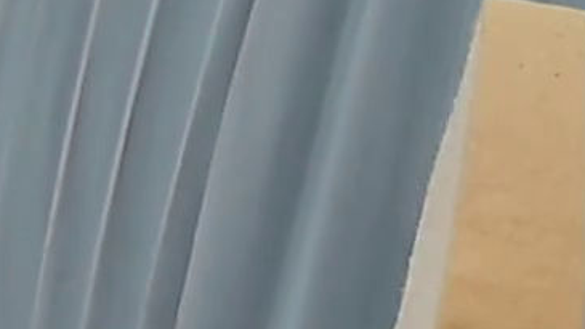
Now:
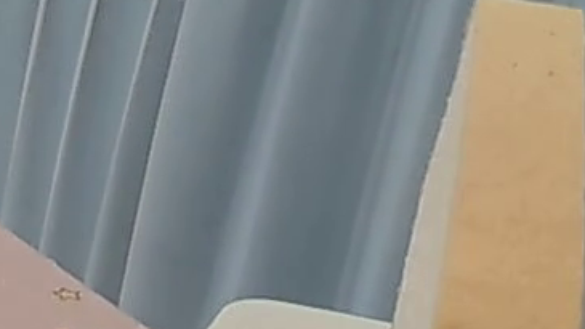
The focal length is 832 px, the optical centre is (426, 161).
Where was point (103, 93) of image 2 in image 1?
[128, 251]
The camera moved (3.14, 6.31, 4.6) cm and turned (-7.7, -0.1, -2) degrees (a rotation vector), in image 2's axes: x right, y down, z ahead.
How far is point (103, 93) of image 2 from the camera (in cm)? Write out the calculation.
Match in image 1: (128, 251)
Lens distortion: too large to triangulate
Depth: about 134.0 cm
